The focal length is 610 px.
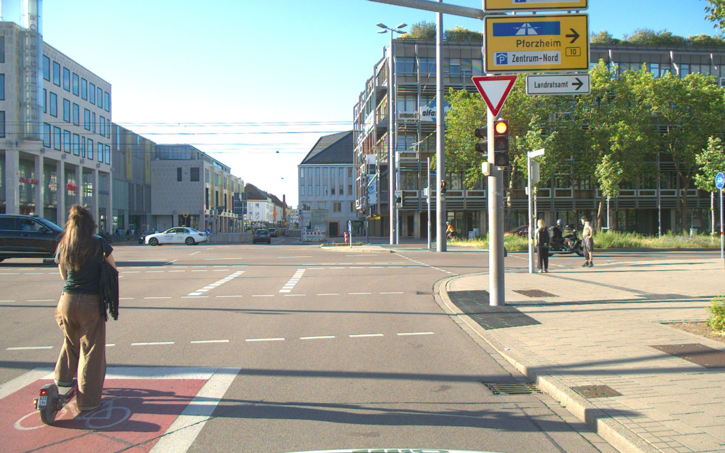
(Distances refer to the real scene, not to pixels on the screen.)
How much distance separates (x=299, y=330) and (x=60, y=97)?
72164 mm

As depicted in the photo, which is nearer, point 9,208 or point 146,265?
point 146,265

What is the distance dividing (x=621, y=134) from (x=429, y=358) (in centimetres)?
5586

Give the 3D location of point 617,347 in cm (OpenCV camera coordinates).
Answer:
(296, 142, 725)

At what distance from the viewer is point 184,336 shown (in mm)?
8260

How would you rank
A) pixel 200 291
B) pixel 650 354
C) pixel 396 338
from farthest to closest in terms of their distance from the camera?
1. pixel 200 291
2. pixel 396 338
3. pixel 650 354

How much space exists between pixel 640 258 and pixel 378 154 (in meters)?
44.3

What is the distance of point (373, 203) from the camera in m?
67.0

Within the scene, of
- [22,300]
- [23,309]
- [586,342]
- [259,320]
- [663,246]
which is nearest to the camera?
[586,342]

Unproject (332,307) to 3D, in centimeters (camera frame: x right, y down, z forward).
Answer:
(-64, 147, 1105)

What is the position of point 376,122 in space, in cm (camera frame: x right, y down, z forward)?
(89, -1053, 6715)

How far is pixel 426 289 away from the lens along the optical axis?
46.1 ft

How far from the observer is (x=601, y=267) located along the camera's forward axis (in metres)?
20.3

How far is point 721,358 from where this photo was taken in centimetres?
639

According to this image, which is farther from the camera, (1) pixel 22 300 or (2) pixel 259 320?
(1) pixel 22 300

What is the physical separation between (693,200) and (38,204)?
2856 inches

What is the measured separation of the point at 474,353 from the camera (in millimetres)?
7295

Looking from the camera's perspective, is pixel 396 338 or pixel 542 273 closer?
pixel 396 338

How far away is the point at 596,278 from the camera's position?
51.7 feet

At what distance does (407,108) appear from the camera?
67.2 meters

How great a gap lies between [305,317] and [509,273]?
32.4 ft

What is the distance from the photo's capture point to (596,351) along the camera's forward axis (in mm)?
7119

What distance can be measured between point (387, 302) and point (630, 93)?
2104 inches
